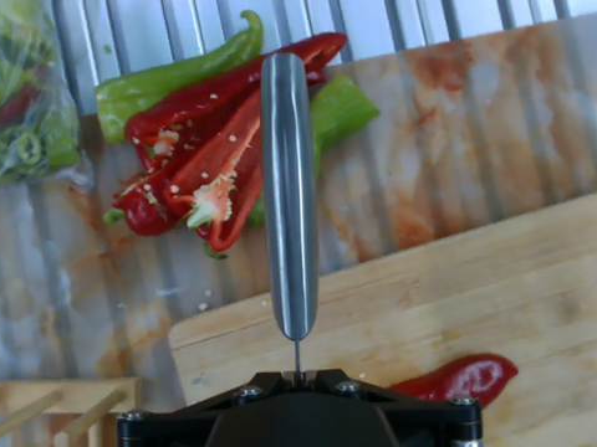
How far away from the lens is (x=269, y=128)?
0.531ft

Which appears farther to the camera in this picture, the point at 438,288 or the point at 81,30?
the point at 81,30

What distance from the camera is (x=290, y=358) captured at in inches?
15.16

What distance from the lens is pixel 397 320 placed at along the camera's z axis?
15.11 inches

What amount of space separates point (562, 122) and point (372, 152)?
13.8cm

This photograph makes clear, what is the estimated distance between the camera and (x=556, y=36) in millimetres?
409

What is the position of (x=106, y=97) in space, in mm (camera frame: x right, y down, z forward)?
(-131, -86, 388)

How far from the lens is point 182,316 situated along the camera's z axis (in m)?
0.40

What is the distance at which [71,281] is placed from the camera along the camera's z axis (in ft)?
1.34

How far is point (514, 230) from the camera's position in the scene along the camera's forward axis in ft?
1.26

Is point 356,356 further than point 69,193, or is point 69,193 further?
point 69,193

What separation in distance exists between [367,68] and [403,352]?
204 millimetres

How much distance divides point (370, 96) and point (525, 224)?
0.14 meters

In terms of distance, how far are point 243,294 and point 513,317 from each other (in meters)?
0.19

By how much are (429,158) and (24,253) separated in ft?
0.99

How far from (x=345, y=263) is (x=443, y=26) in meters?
0.19

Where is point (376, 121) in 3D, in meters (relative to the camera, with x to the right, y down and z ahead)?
(0.057, -0.075, 0.409)

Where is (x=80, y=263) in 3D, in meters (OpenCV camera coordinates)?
(-0.158, 0.029, 0.408)

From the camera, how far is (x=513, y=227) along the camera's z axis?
0.39 meters

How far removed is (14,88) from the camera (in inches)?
14.97

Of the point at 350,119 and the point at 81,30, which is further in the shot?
the point at 81,30
